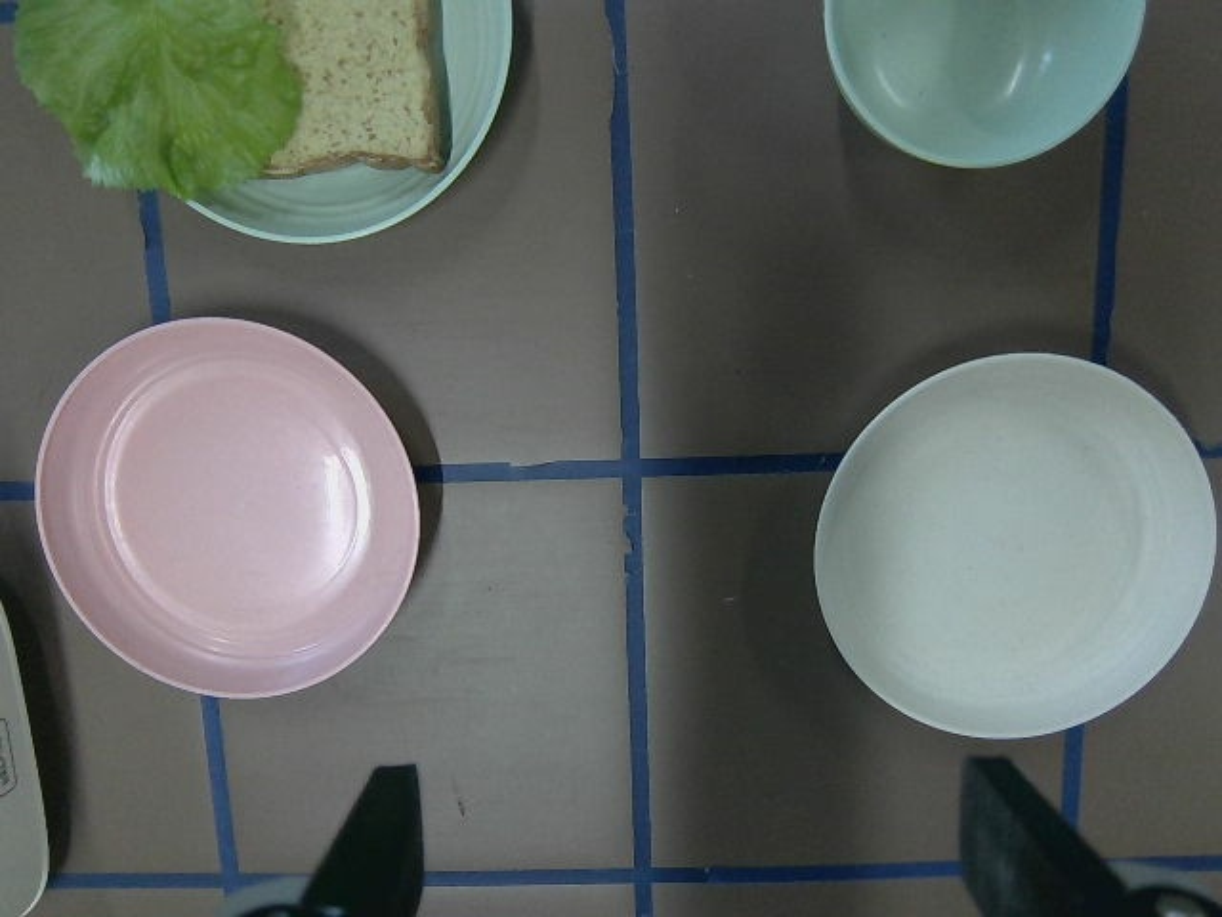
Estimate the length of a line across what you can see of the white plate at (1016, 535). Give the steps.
Physical size ≈ 20.6 cm
Opposite edges: (1015, 354), (1015, 736)
Size in the image = 736 − 354 = 382 px
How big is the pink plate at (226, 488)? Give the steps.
Physical size ≈ 19.8 cm
Opposite edges: (37, 508), (417, 508)
Size in the image = 417 − 37 = 380 px
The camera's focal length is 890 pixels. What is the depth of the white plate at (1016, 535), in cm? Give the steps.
Depth = focal length × physical size ÷ size in the image = 890 × 20.6 ÷ 382 = 48.0 cm
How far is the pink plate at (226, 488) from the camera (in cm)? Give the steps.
Depth = focal length × physical size ÷ size in the image = 890 × 19.8 ÷ 380 = 46.4 cm
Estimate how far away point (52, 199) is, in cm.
46.2
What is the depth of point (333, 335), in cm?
47.5
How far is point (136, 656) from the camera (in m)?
0.484
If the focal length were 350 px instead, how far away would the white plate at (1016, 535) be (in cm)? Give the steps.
Depth = focal length × physical size ÷ size in the image = 350 × 20.6 ÷ 382 = 18.9 cm
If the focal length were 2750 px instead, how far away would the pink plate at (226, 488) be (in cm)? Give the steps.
Depth = focal length × physical size ÷ size in the image = 2750 × 19.8 ÷ 380 = 143.3 cm
